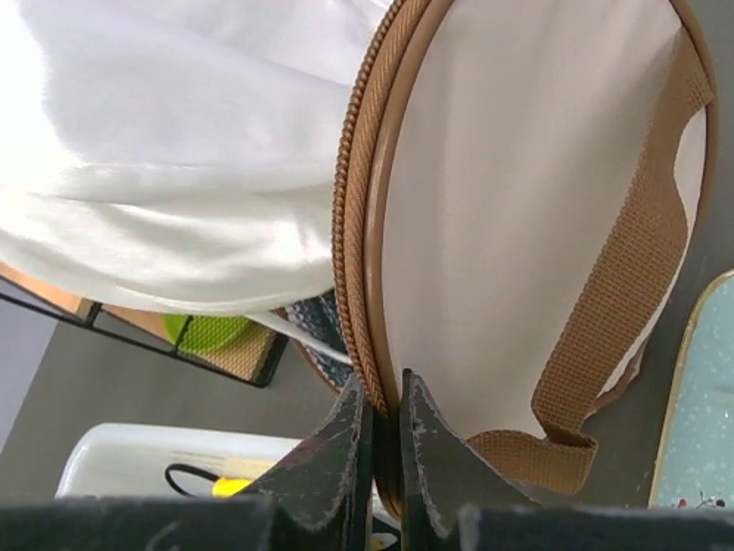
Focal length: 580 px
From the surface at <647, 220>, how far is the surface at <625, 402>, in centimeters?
approximately 18 cm
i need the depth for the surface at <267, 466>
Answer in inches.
approximately 13 in
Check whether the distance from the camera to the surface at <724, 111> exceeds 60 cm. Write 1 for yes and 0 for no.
0
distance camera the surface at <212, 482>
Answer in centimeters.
approximately 40 cm
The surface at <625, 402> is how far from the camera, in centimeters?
approximately 31 cm
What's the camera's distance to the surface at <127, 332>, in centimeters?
approximately 64 cm
